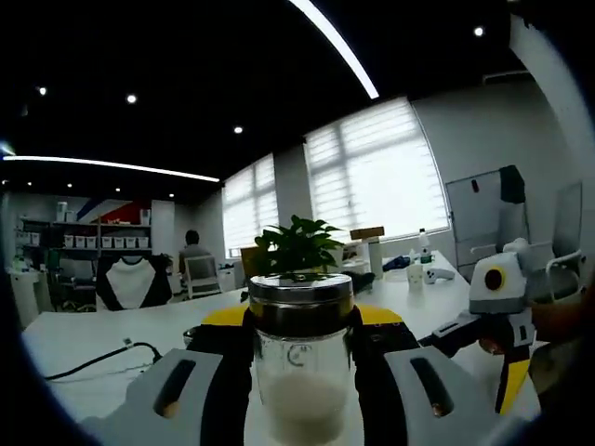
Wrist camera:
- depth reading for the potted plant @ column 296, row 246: 3 feet
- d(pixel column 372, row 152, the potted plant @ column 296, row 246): 6 feet
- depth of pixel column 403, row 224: 7 feet
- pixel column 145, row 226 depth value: 12 feet
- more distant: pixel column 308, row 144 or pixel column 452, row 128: Pixel column 308, row 144
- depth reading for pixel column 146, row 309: 2 feet
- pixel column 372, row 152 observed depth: 7 feet
